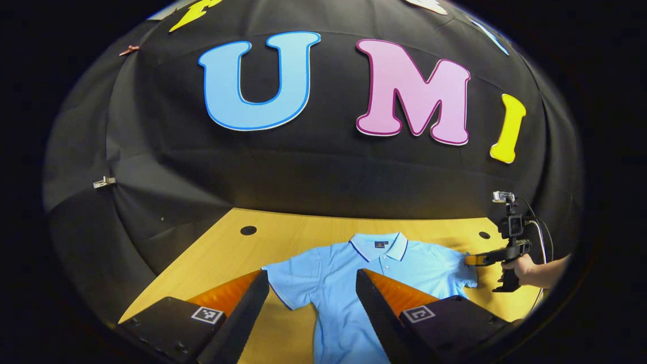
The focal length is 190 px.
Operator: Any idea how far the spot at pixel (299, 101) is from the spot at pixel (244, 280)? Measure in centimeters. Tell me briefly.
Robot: It's about 40.2 cm.
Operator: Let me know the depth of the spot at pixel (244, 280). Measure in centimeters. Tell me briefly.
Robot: Around 11.2 cm.
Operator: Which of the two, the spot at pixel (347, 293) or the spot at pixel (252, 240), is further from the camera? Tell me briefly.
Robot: The spot at pixel (252, 240).
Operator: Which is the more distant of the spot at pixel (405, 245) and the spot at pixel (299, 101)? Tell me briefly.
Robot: Looks like the spot at pixel (405, 245).
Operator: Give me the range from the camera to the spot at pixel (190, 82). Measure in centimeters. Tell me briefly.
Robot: 34.7 cm or so.
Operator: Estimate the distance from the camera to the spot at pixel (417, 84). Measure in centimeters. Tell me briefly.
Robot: Depth: 35.2 cm.
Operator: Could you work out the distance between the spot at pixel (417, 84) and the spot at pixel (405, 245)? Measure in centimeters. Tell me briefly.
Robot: It's about 49.3 cm.
